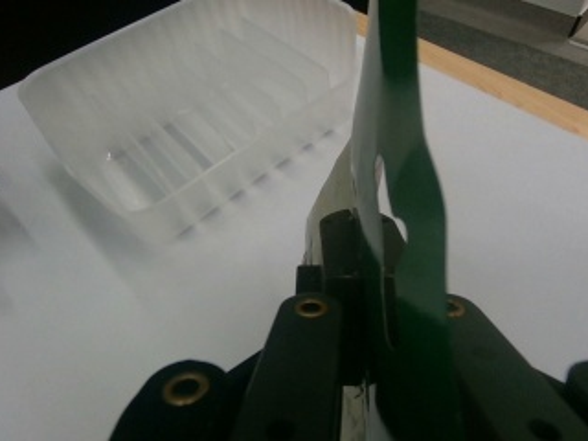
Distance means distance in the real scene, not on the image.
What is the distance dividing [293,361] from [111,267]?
28.6 centimetres

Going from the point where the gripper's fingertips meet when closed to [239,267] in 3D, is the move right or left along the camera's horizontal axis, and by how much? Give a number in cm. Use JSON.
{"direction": "left", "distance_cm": 5.5}

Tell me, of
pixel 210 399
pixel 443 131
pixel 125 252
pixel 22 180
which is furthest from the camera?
pixel 22 180

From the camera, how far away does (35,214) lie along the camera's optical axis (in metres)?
0.35

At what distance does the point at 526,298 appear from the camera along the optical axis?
0.826 feet

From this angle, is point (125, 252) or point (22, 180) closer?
point (125, 252)

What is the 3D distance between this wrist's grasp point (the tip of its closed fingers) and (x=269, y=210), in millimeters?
213

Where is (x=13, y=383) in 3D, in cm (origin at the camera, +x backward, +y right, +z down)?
(-27.1, -18.2, 10.6)

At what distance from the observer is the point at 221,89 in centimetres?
40.8

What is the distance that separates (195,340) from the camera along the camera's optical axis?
26.9 cm

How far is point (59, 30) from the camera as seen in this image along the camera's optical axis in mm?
597

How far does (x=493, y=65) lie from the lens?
1.35m

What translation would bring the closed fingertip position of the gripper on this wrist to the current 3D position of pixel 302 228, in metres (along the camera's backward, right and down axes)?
(-0.195, -0.009, 0.000)

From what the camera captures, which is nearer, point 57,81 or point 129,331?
point 129,331

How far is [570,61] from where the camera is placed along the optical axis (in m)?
1.31

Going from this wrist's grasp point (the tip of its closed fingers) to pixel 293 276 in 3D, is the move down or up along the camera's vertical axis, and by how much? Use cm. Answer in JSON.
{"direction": "down", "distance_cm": 3.3}

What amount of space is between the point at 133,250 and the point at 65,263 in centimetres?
5.4

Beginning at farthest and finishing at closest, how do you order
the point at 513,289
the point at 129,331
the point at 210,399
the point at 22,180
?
1. the point at 22,180
2. the point at 129,331
3. the point at 513,289
4. the point at 210,399

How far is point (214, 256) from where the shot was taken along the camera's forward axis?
30.4cm

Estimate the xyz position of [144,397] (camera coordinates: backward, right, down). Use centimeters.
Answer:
(-5.7, -2.1, 2.5)

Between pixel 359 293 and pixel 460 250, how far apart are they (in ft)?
0.72

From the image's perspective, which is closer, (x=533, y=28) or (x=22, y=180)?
(x=22, y=180)

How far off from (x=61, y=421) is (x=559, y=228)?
1.168ft

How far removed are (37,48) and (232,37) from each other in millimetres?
379

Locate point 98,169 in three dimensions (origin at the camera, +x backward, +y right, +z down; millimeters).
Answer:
(-368, -174, -45)

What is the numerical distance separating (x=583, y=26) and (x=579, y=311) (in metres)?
1.66

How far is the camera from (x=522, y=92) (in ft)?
1.28
